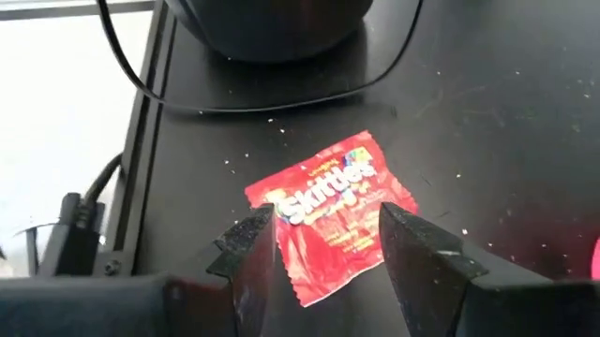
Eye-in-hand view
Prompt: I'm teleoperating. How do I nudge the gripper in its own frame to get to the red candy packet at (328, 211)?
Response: 0.6 centimeters right, then 2.9 centimeters down, then 5.8 centimeters forward

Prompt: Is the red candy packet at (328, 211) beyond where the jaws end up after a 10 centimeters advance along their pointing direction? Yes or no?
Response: no

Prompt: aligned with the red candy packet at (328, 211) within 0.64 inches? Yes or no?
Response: no

